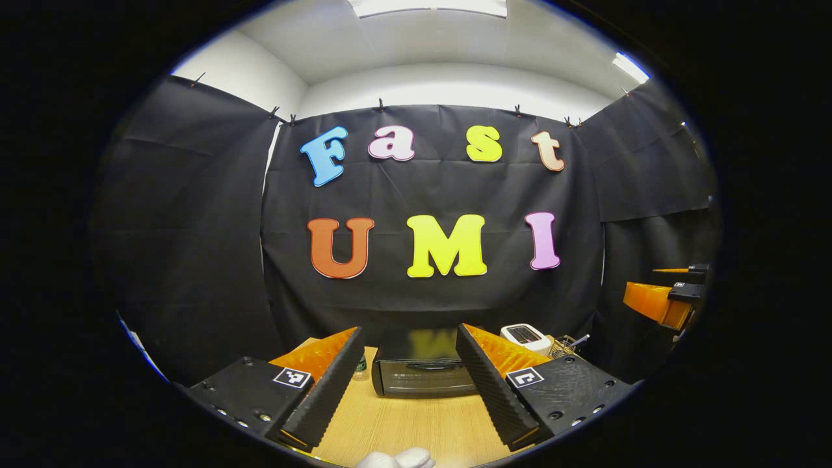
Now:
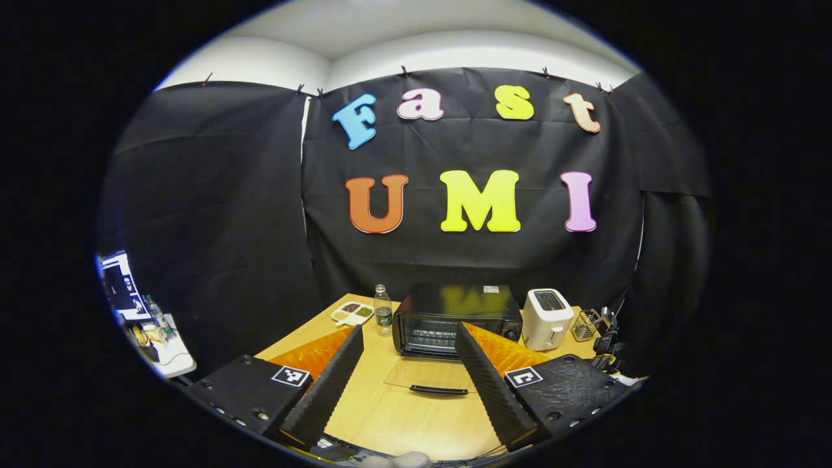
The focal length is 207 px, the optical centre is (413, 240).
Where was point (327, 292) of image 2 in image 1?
[287, 336]
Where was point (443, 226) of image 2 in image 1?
[409, 272]
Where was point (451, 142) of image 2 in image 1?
[419, 185]
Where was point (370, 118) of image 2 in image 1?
[340, 154]
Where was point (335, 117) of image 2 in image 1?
[304, 148]
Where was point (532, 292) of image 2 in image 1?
[504, 329]
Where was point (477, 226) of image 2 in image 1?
[444, 271]
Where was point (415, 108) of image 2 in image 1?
[386, 147]
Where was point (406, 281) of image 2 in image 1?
[374, 326]
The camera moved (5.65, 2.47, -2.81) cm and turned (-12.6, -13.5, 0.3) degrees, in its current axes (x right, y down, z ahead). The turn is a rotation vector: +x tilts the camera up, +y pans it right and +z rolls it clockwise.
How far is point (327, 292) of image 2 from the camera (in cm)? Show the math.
Match in image 1: (287, 336)
Lens distortion: too large to triangulate
Depth by eye ≈ 107.2 cm
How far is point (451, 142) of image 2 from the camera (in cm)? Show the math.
Match in image 1: (419, 185)
Lens distortion: too large to triangulate
Depth by eye ≈ 80.8 cm
